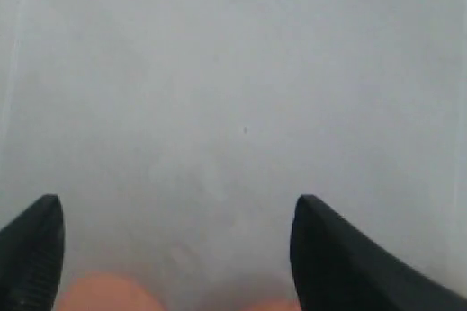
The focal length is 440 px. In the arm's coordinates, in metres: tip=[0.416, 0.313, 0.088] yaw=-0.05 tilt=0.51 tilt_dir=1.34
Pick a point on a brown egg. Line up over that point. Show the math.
Brown egg: pixel (106, 308)
Where the gripper would land: (159, 202)
Error right in the picture ≈ -0.021 m
Error up in the picture ≈ -0.037 m
Picture right, in the arm's axes = (cos(yaw), sin(yaw)) = (cos(-0.05), sin(-0.05)) = (0.999, -0.050)
Picture up, in the arm's axes = (-sin(yaw), cos(yaw)) = (0.050, 0.999)
Move = error right × picture right + error up × picture up = -0.021 × (0.999, -0.050) + (-0.037) × (0.050, 0.999) = (-0.023, -0.036) m
Target = tip + move = (0.416, 0.313) + (-0.023, -0.036) = (0.393, 0.277) m
Distance to move = √((-0.023)² + (-0.036)²) = 0.043 m
Already lined up (within 0.02 m)? 0.043 ≥ 0.02, so no
